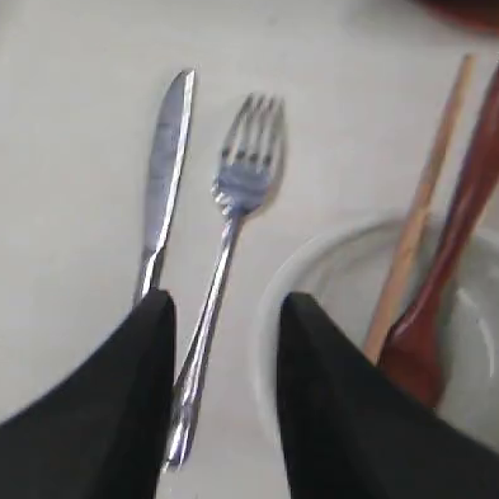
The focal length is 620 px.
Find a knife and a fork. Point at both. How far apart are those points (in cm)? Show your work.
Knife: pixel (170, 137), depth ≈ 32.7 cm
Fork: pixel (253, 150), depth ≈ 31.4 cm
Offset across the image ≈ 4.3 cm
Depth offset = 32.7 − 31.4 = 1.3 cm
Straight-line distance = √(offset across the image² + depth offset²) = √(4.3² + 1.3²) = 4.5 cm
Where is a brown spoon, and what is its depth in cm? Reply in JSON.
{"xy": [410, 359], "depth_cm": 26.3}
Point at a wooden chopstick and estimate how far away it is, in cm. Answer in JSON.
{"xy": [417, 220], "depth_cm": 23.9}
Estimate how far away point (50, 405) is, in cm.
7.5
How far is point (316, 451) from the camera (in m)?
0.083
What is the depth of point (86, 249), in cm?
33.6
